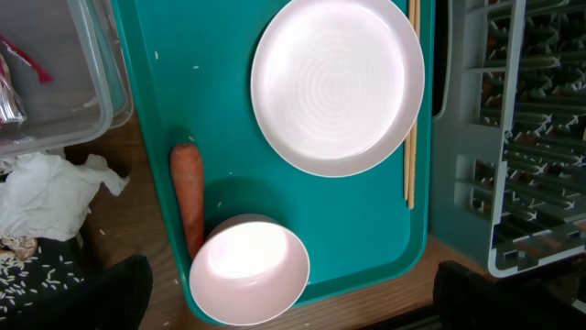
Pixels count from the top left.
The white napkin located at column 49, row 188 is located 0.218 metres from the end effector's fingertips.
With respect to the gripper tips, the lateral displacement of the white plate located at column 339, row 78 is 0.047 metres right.
The approach-axis offset between the TCP and the white plate is 0.245 metres.
